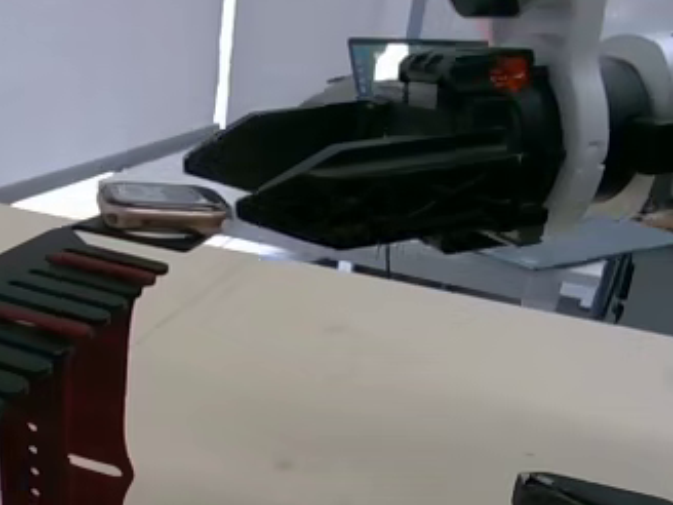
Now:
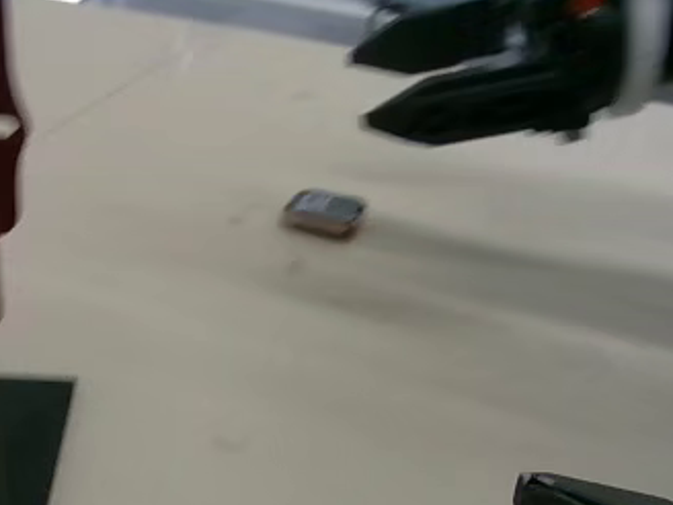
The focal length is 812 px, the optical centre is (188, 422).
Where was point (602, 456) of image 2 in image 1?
out of view
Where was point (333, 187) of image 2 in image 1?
[373, 429]
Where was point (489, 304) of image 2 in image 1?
out of view
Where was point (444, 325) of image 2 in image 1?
out of view
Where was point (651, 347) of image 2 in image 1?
out of view
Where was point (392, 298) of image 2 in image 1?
out of view
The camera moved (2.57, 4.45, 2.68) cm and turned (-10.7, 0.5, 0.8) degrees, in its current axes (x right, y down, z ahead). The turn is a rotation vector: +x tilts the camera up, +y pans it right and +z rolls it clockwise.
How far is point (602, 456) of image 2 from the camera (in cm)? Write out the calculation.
In image 1: out of view, so can't triangulate
Estimated depth ≈ 29.4 cm
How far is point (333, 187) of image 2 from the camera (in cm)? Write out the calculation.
In image 1: (373, 429)
Lens distortion: small
With the camera's turn undone = (373, 429) rotated by (10.7, -0.5, -0.8) degrees = (368, 273)
Shift in y = 273 − 187 = 86 px
Pixels from centre = 273 − 422 = -149 px
Depth = (focal length × move down − pixels from centre × move ahead) ÷ shift = (812 × 4.45 − (-149) × 2.68) ÷ 86 = (3613.4 − (-399.32)) ÷ 86 = 4012.72 ÷ 86 = 46.7 cm
